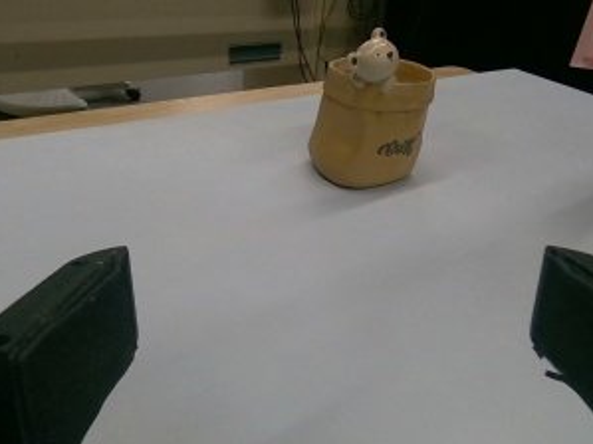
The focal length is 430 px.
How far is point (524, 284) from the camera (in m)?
0.245
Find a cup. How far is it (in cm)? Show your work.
Pixel: (371, 123)
Endpoints: (354, 187), (389, 43)
Apparent size = sqrt((389 - 354)**2 + (187 - 43)**2) = 148 px
Real size ~ 9.8 cm
Depth = focal length * real size / apparent size = 430 * 9.8 / 148 = 28.5 cm
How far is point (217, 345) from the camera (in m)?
0.196
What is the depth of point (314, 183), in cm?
32.4
